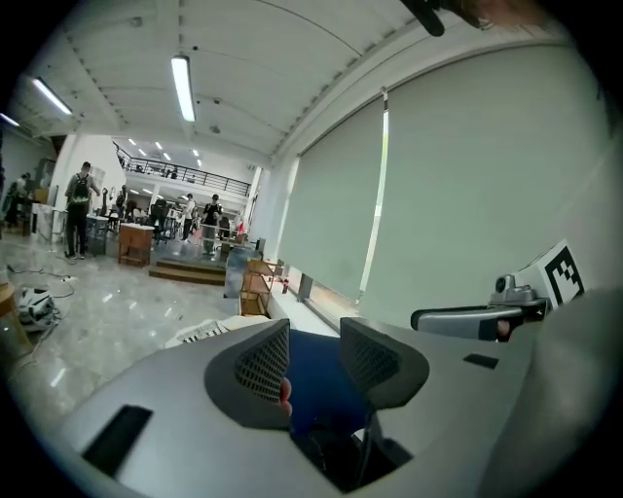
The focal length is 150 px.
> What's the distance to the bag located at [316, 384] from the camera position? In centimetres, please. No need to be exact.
~33 centimetres
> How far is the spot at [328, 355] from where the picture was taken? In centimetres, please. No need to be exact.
~35 centimetres
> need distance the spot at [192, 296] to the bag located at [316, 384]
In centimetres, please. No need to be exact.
~222 centimetres
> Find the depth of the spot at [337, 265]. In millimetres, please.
~1122 millimetres
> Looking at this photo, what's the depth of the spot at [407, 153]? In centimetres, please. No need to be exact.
~73 centimetres
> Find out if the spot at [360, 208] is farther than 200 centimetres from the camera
no
